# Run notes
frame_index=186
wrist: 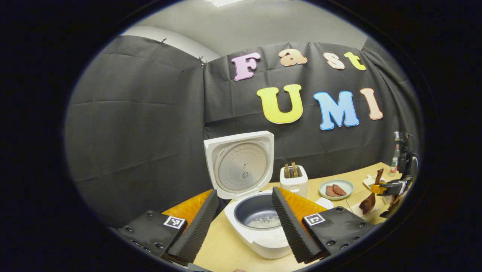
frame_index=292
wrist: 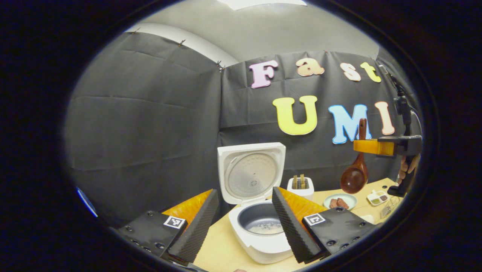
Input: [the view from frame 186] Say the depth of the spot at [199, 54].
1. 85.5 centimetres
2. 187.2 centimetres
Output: 2.
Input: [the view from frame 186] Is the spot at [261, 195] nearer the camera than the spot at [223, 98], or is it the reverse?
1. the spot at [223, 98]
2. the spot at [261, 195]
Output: 2.
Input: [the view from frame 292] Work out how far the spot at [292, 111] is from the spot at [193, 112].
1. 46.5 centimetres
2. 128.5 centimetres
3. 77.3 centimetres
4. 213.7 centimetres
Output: 3.
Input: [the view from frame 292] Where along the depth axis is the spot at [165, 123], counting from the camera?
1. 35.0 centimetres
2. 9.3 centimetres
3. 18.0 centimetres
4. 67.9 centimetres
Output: 4.
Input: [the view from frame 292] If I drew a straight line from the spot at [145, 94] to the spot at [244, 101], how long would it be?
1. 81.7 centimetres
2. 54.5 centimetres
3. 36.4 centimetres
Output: 1.
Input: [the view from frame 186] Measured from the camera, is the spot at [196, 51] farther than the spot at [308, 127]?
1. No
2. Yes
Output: 2.
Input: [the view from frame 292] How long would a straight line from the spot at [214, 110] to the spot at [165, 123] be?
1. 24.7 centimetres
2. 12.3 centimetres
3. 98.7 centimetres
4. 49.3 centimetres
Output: 4.
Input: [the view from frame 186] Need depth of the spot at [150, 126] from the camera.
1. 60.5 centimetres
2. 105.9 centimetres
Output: 1.
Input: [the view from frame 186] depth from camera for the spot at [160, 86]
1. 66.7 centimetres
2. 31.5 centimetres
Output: 1.
